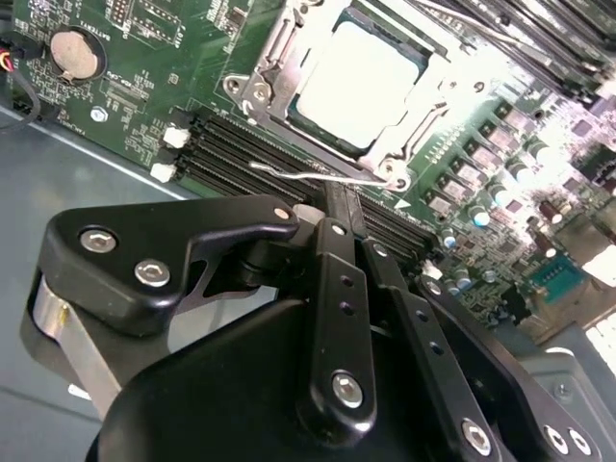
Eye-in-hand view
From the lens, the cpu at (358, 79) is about 6.3 in away.
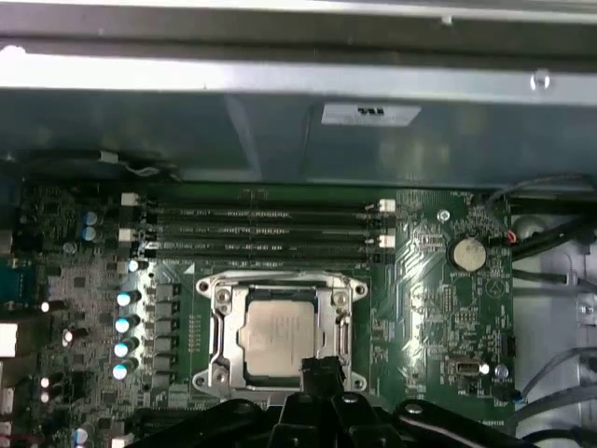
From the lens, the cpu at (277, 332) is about 8.4 in away.
